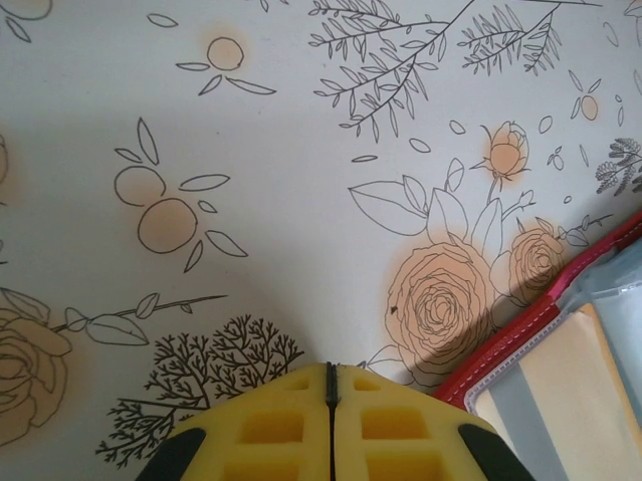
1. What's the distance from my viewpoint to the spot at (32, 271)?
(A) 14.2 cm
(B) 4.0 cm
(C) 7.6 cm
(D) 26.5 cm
C
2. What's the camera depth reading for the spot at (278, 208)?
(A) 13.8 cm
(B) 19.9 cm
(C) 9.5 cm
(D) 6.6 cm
C
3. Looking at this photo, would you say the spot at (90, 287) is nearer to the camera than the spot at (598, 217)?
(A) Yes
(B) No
A
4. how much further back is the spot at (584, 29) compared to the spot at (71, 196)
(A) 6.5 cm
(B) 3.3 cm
A
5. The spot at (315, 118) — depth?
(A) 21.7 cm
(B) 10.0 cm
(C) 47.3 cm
B
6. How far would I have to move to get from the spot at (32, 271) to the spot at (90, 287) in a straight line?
1.1 cm
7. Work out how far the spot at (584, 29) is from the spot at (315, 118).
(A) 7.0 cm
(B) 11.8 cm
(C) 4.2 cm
B
